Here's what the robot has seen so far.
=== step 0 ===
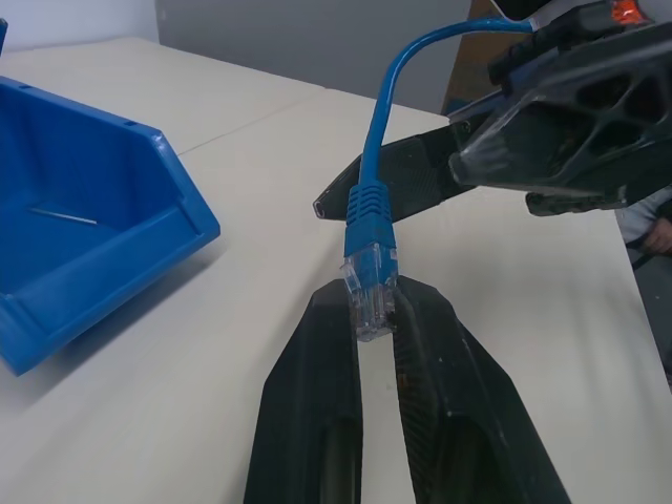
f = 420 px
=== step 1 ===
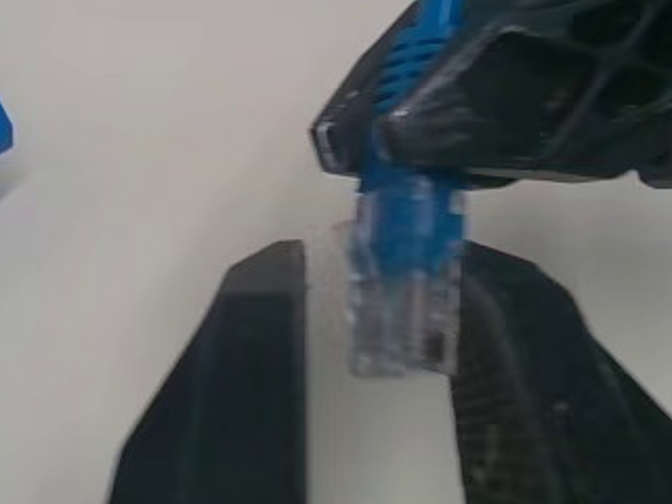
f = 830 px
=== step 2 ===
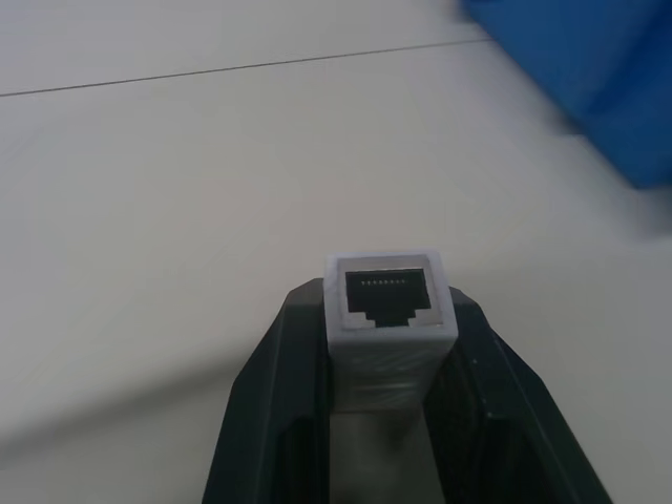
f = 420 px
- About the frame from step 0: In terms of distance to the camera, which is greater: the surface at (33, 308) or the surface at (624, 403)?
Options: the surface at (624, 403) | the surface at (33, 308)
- the surface at (624, 403)
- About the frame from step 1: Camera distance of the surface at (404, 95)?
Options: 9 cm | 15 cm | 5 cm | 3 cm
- 9 cm
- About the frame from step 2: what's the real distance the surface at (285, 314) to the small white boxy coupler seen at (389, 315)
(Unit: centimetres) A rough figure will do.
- 2 cm.
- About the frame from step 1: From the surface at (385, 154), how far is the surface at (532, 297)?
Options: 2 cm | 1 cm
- 2 cm
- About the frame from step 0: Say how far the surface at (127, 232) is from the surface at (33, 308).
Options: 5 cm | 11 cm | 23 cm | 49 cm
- 5 cm
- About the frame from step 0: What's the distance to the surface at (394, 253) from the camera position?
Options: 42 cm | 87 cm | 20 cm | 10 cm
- 10 cm
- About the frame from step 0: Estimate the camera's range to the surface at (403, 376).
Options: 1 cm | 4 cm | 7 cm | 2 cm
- 7 cm
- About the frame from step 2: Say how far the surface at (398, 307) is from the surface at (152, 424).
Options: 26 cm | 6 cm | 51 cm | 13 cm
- 6 cm
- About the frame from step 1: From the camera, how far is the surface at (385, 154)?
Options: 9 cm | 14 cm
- 9 cm
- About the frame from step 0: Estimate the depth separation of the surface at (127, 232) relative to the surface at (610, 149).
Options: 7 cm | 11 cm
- 11 cm
